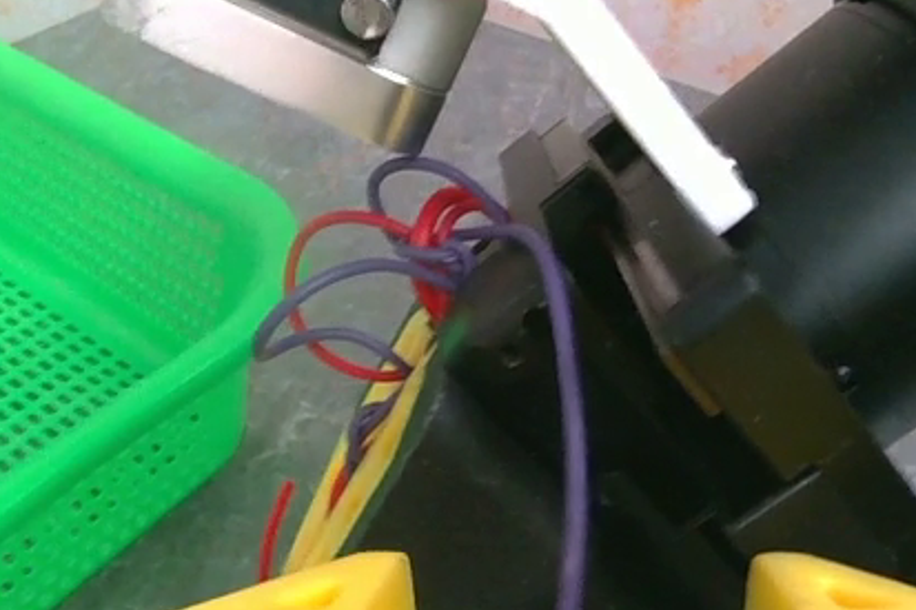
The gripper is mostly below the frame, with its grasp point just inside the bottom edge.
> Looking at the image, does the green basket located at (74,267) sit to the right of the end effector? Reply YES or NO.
NO
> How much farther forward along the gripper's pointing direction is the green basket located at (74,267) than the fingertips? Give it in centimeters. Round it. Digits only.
28
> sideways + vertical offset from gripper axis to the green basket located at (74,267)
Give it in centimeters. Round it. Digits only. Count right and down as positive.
[-23, 10]
